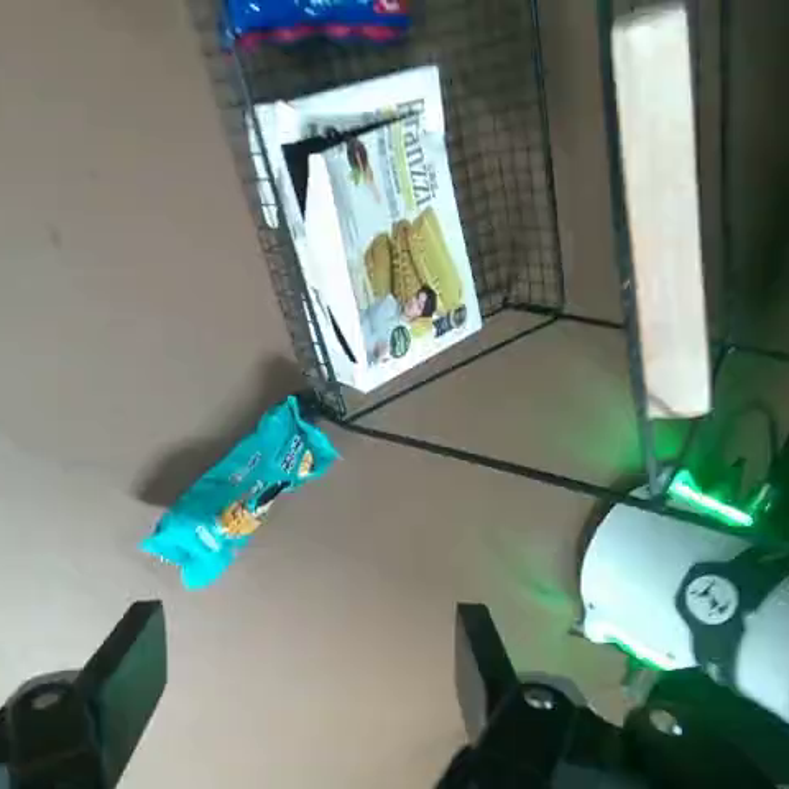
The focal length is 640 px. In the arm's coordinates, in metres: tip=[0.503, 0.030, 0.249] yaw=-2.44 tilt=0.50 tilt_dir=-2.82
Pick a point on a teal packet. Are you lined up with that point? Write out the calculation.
Teal packet: at (212, 518)
Spot straight below the gripper: (142, 387)
Gap right in the image ≈ 0.024 m
Gap up in the image ≈ -0.070 m
Image right, in the arm's axes = (cos(yaw), sin(yaw)) = (cos(-2.44), sin(-2.44)) = (-0.764, -0.645)
Image up, in the arm's axes = (-sin(yaw), cos(yaw)) = (0.645, -0.764)
Move = gap right × image right + gap up × image up = 0.024 × (-0.764, -0.645) + (-0.070) × (0.645, -0.764) = (-0.063, 0.038) m
New position = tip + move = (0.503, 0.030) + (-0.063, 0.038) = (0.440, 0.068) m
Length of the move = √((-0.063)² + 0.038²) = 0.074 m
Lined up (within 0.02 m)? 0.074 ≥ 0.02, so no
